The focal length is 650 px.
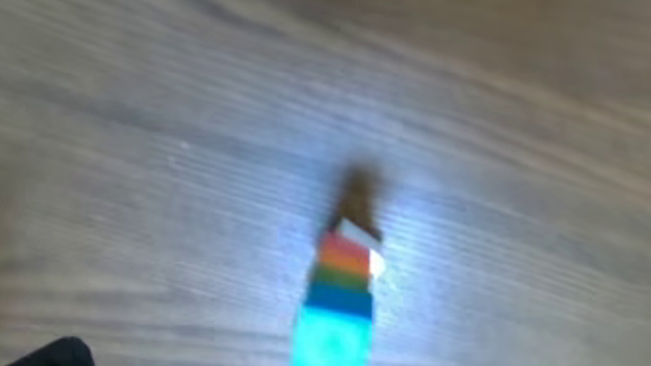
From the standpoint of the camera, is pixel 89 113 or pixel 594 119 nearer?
pixel 594 119

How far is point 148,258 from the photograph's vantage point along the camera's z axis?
367 millimetres

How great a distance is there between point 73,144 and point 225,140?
80mm

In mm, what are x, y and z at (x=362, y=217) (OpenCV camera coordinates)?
(21, 19, 353)

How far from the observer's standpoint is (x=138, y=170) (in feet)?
1.18

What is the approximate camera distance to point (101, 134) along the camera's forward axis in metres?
0.36

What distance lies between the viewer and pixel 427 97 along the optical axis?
1.117 feet

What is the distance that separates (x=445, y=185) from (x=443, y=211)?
0.56 inches

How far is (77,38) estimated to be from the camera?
1.153 ft

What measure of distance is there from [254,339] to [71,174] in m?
0.13

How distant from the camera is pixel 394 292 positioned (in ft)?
1.18

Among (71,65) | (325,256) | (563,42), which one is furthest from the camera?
(71,65)

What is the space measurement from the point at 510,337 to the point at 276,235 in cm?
14.4

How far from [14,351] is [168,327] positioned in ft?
0.29

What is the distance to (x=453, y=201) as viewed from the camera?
0.35 m

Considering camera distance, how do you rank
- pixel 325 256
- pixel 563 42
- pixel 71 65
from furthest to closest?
pixel 71 65, pixel 563 42, pixel 325 256

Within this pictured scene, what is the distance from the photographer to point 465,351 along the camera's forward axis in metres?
0.36

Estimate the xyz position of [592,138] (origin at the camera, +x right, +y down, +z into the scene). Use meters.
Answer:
(0.146, -0.024, 0.336)

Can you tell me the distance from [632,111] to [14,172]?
0.34 metres

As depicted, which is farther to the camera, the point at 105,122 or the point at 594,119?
the point at 105,122

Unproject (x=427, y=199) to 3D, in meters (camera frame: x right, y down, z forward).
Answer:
(0.056, 0.009, 0.348)

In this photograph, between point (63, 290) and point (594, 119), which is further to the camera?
point (63, 290)

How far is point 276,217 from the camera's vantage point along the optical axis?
0.36m
